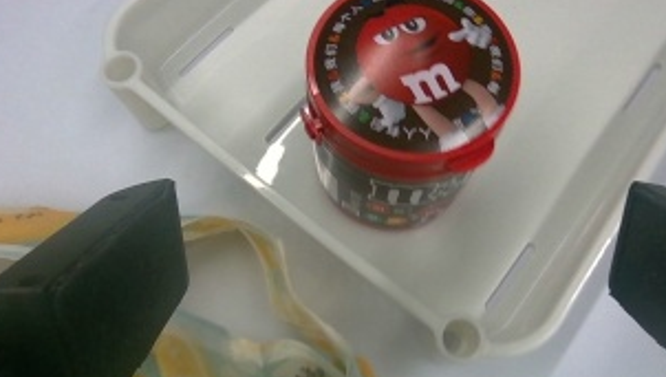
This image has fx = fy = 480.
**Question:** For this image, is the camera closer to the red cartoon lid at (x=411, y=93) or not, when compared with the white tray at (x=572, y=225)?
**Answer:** Yes

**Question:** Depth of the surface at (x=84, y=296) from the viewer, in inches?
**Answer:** 2.6

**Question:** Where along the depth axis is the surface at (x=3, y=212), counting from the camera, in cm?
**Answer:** 19.1

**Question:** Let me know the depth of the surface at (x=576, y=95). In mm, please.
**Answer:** 224

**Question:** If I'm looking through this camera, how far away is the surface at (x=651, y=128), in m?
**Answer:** 0.209

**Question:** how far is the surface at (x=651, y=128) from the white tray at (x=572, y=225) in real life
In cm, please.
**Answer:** 6.1

